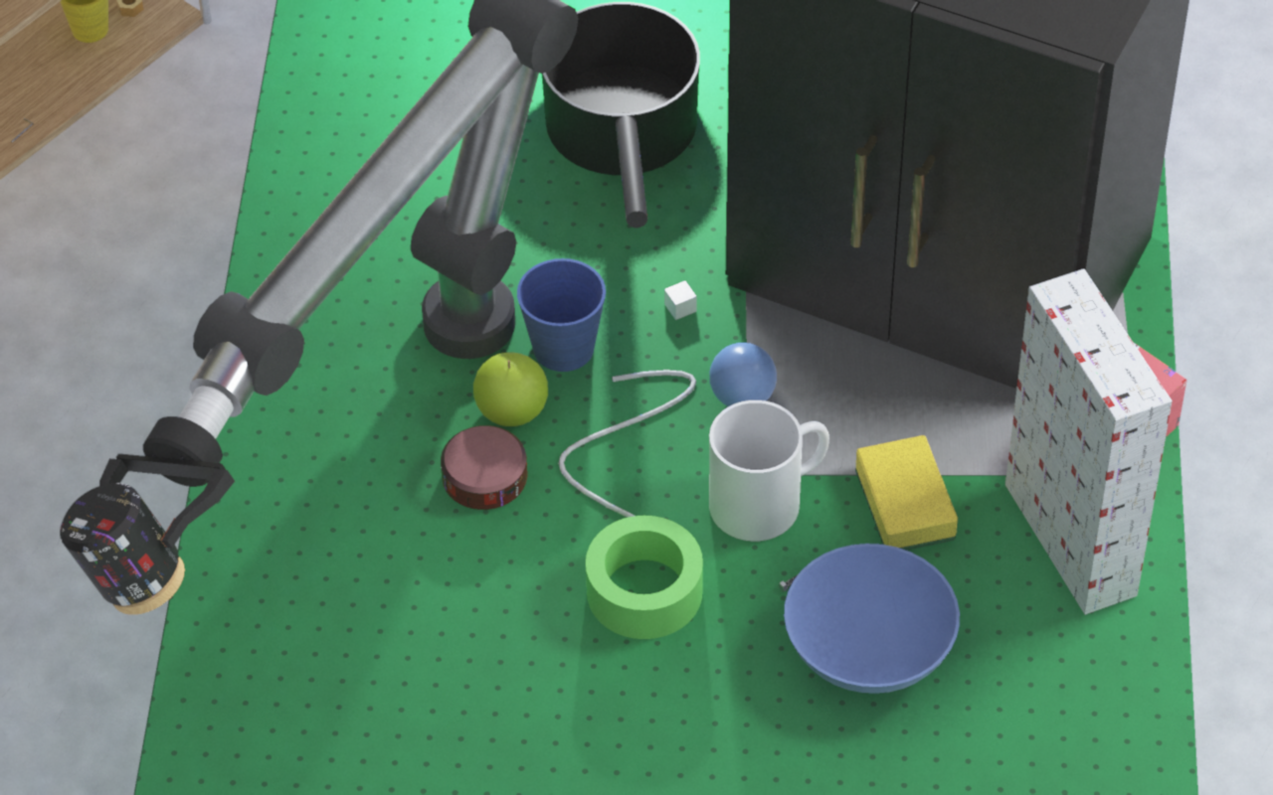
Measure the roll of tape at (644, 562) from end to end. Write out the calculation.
Real span ≈ 12.1 cm
Opposite edges: (644, 516), (644, 638)
Span in the image = 638 − 516 = 122 px
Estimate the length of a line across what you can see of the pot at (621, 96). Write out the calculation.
Real span ≈ 19.5 cm
Opposite edges: (583, 167), (667, 13)
Span in the image = √((667 − 583)² + (167 − 13)²) = 175 px
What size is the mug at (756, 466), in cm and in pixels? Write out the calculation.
Real span ≈ 13.5 cm
Opposite edges: (728, 534), (782, 408)
Span in the image = √((782 − 728)² + (534 − 408)²) = 137 px
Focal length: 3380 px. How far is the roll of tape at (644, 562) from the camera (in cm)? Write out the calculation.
Distance from the camera = focal length × real span ÷ span in the image = 3380 × 12.1 ÷ 122 = 335.2 cm
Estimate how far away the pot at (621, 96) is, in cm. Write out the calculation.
Distance from the camera = focal length × real span ÷ span in the image = 3380 × 19.5 ÷ 175 = 376.6 cm
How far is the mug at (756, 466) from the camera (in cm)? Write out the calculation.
Distance from the camera = focal length × real span ÷ span in the image = 3380 × 13.5 ÷ 137 = 333.1 cm
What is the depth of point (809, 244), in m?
3.40
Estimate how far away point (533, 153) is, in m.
3.64
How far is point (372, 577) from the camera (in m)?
3.29
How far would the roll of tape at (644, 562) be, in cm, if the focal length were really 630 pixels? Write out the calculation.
Distance from the camera = focal length × real span ÷ span in the image = 630 × 12.1 ÷ 122 = 62.5 cm
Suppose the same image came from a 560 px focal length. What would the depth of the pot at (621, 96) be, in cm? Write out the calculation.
Distance from the camera = focal length × real span ÷ span in the image = 560 × 19.5 ÷ 175 = 62.4 cm
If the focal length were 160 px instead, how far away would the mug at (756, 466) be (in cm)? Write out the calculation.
Distance from the camera = focal length × real span ÷ span in the image = 160 × 13.5 ÷ 137 = 15.8 cm
